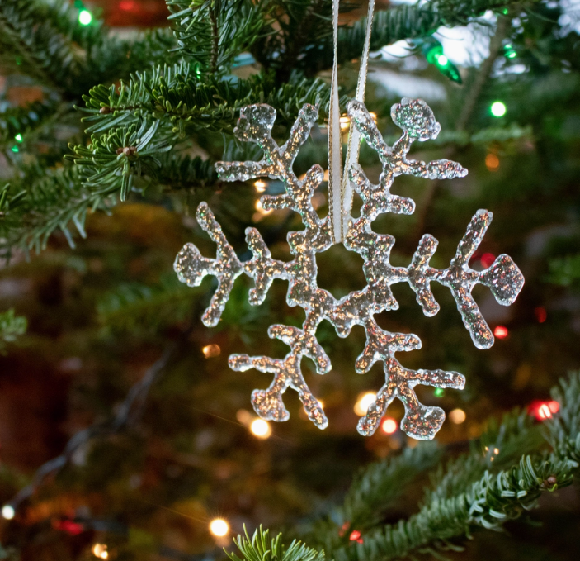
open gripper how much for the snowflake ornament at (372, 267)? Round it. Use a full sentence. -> The snowflake ornament at (372, 267) has a width of 4 in.
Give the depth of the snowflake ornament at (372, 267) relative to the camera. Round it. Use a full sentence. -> As far as I can tell, the snowflake ornament at (372, 267) is 7 in from the camera.
